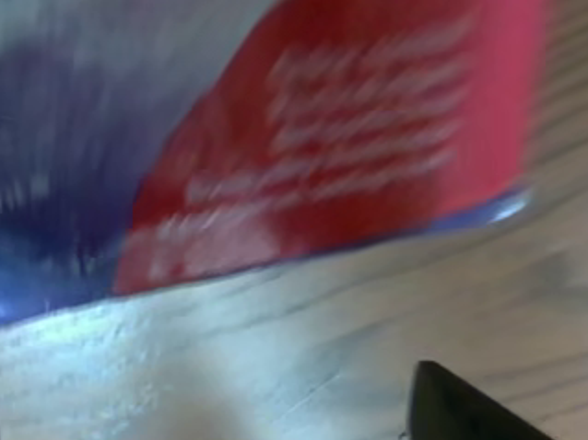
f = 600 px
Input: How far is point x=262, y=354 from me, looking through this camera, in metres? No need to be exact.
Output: 0.17 m
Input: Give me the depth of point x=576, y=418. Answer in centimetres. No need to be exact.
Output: 24 cm
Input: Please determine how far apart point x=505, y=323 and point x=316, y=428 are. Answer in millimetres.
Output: 67 mm
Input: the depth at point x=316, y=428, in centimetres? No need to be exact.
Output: 20 cm
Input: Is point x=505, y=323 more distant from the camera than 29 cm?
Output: No
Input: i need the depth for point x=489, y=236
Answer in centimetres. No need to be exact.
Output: 17 cm
